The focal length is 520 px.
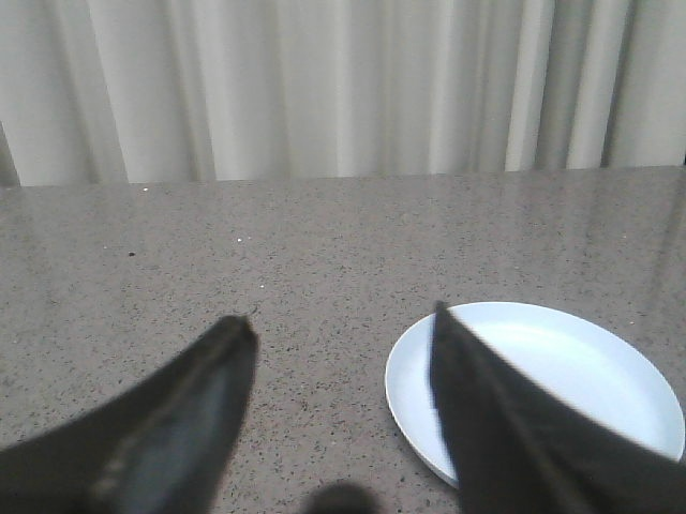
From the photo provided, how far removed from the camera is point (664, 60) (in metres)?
0.680

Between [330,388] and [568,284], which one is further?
[568,284]

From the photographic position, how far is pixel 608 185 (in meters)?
0.677

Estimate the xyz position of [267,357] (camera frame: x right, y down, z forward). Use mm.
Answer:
(-60, 97, 413)

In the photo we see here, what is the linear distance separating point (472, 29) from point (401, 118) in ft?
0.469

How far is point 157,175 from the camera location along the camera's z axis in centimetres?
76.6

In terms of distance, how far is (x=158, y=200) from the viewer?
2.292 ft

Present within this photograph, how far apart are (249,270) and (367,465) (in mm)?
257

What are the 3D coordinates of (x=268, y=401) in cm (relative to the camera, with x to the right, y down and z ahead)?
(-5.3, 11.8, 37.2)

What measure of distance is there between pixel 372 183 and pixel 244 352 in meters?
0.621

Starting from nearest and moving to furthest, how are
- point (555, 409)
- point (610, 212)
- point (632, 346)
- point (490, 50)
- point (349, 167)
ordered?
point (555, 409)
point (632, 346)
point (610, 212)
point (490, 50)
point (349, 167)

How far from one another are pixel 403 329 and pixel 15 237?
47.6 centimetres

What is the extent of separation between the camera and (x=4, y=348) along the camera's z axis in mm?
437

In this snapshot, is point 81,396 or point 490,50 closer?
point 81,396

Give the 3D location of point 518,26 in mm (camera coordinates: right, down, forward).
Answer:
(218, -259, 663)

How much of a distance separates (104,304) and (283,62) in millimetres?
387

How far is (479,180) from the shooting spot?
28.15 inches

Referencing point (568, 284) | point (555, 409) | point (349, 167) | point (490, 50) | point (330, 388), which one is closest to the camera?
point (555, 409)

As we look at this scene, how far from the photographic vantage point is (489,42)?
68.2 cm

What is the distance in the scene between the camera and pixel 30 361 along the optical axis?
1.384 feet

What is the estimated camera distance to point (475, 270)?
513mm

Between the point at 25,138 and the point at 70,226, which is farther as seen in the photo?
the point at 25,138

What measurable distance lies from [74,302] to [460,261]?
1.218 ft
